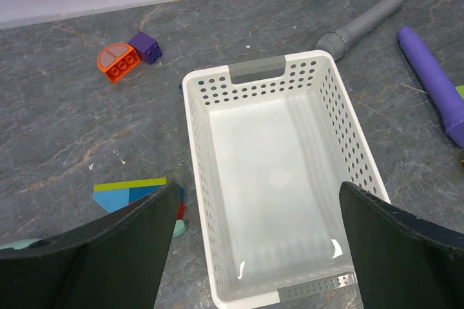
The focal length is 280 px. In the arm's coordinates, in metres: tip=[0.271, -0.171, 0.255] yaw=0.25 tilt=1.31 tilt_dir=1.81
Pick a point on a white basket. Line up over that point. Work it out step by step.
White basket: pixel (191, 129)
Spot straight below the gripper: (258, 245)
Gap right in the picture: about -0.081 m
Gap up in the picture: about 0.127 m
Picture right, in the arm's axes = (cos(yaw), sin(yaw)) = (cos(0.25), sin(0.25)) = (0.969, 0.247)
Picture up, in the arm's axes = (-sin(yaw), cos(yaw)) = (-0.247, 0.969)
Move = gap right * picture right + gap up * picture up = -0.081 * (0.969, 0.247) + 0.127 * (-0.247, 0.969) = (-0.110, 0.103) m
Goal = tip + move = (0.271, -0.171) + (-0.110, 0.103) = (0.161, -0.068) m
Length of the move = sqrt((-0.110)^2 + 0.103^2) = 0.151 m
Already lined up (within 0.02 m)? 0.151 >= 0.02, so no
